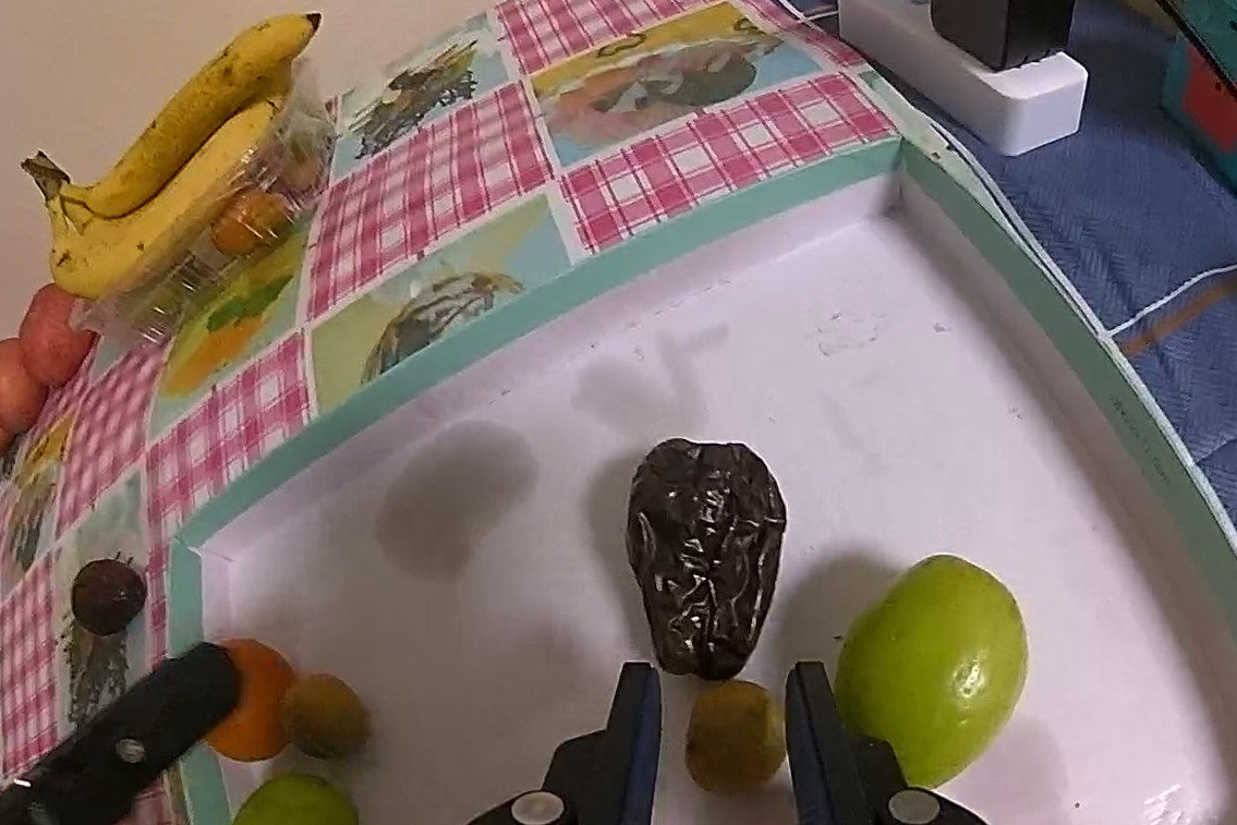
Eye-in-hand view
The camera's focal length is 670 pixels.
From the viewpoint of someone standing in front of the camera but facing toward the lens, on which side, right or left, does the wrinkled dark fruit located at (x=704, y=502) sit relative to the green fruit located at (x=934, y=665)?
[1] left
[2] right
[2]
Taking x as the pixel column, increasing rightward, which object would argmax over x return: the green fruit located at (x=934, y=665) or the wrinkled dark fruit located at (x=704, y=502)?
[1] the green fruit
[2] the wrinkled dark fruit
[1]
